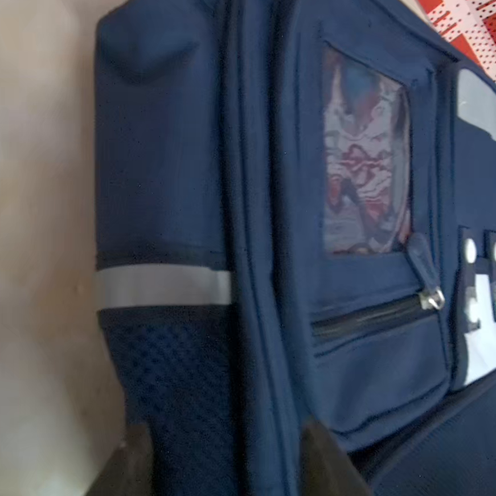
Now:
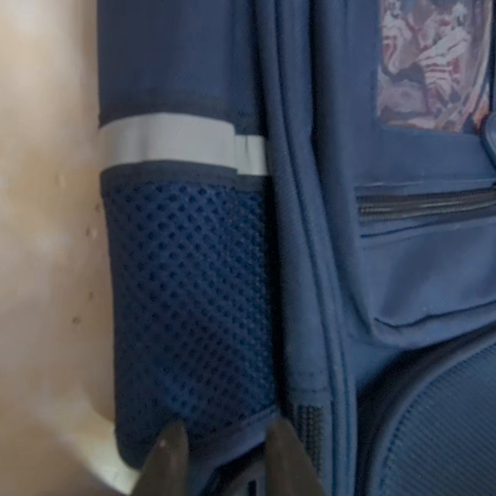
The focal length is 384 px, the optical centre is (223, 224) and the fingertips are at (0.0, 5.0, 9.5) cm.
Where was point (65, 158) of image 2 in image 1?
[83, 269]
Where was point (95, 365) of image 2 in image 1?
[97, 455]
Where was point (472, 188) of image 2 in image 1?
[400, 297]
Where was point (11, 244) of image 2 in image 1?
[35, 348]
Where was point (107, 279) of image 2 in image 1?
[113, 374]
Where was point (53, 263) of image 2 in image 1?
[69, 363]
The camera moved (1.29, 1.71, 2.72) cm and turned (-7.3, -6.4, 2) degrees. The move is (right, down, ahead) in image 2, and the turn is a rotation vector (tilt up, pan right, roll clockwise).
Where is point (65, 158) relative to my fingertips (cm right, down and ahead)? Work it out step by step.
Match in image 1: (83, 269)
Lens distortion: small
Corrected for the turn = (83, 269) rotated by (7.3, 6.4, -2) degrees = (131, 223)
Parallax in x = 131 − 65 = 66 px
Pixels from centre = 131 − 223 = -92 px
Depth = (focal length × move right − pixels from centre × move ahead) ÷ parallax = (384 × 1.29 − (-92) × 2.72) ÷ 66 = (495.36 − (-250.24)) ÷ 66 = 745.6 ÷ 66 = 11.3 cm
Right of the camera ≈ -4.6 cm
Down from the camera ≈ -1.8 cm
From the fingertips = (right, down, depth) − fingertips = (-4.6, -1.8, 11.3) − (0.0, 5.0, 9.5) = (-4.6, -6.8, 1.8) cm
If I closed now, would that point be between the fingertips? no
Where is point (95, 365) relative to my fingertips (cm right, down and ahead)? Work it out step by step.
Match in image 1: (97, 455)
Lens distortion: small
Corrected for the turn = (97, 455) rotated by (7.3, 6.4, -2) degrees = (156, 391)
Parallax in x = 156 − 95 = 61 px
Pixels from centre = 156 − 223 = -67 px
Depth = (focal length × move right − pixels from centre × move ahead) ÷ parallax = (384 × 1.29 − (-67) × 2.72) ÷ 61 = (495.36 − (-182.24)) ÷ 61 = 677.6 ÷ 61 = 11.1 cm
Right of the camera ≈ -3.7 cm
Down from the camera ≈ 3.8 cm
From the fingertips = (right, down, depth) − fingertips = (-3.7, 3.8, 11.1) − (0.0, 5.0, 9.5) = (-3.7, -1.2, 1.6) cm
If I closed now, would that point be between the fingertips? no
